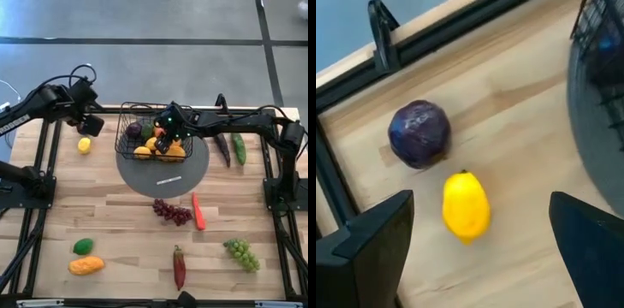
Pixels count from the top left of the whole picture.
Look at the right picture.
my fingertips and the lemon located at x=466, y=205, less than 24 cm apart?
=> Yes
Measure how far the purple plum located at x=419, y=135 is from the gripper's fingertips. Tell me briefly.
=> About 16.3 cm straight-line.
